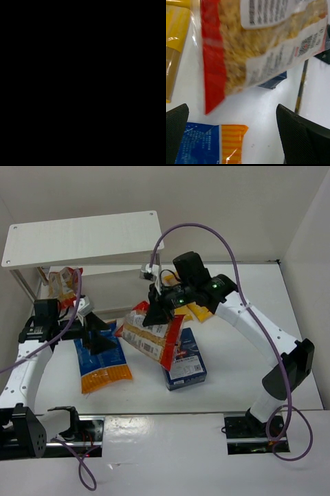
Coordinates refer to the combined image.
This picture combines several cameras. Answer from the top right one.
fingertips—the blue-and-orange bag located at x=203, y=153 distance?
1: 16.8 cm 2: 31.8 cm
1

